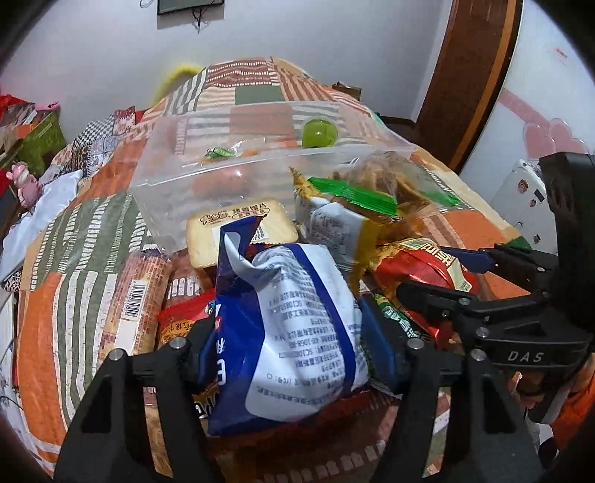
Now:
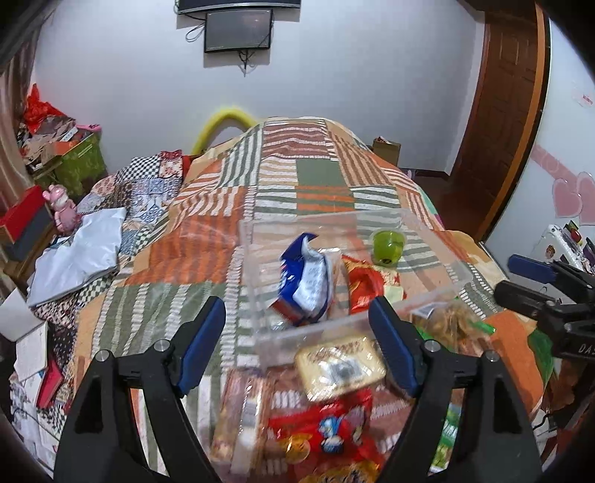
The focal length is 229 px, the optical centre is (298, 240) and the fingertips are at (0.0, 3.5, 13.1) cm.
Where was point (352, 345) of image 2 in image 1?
[257, 208]
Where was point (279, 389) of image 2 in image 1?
[179, 276]
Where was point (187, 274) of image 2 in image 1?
[115, 186]
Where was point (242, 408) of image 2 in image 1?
[128, 291]
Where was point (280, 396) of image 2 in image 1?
[178, 283]
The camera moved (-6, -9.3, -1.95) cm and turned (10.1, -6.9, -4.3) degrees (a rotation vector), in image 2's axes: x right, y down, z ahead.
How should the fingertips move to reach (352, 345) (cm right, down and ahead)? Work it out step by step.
Match in image 1: (257, 208)
Lens distortion: too large to triangulate
Depth by eye ~ 19.0 cm
Right of the camera ~ 5.0 cm
Down from the camera ~ 9.7 cm
Offset = (right, down, depth) - fingertips = (5.0, 9.7, 19.0) - (0.0, 3.5, 13.1) = (5.0, 6.2, 5.9) cm
Between the fingers? no
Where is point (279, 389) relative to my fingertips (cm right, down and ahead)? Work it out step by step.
Match in image 1: (179, 276)
Lens distortion: too large to triangulate
Depth by eye ~ 18.5 cm
Right of the camera ~ -1.9 cm
Down from the camera ~ 14.4 cm
Offset = (right, down, depth) - fingertips = (-1.9, 14.4, 18.5) - (0.0, 3.5, 13.1) = (-1.9, 10.9, 5.4) cm
Between the fingers? no
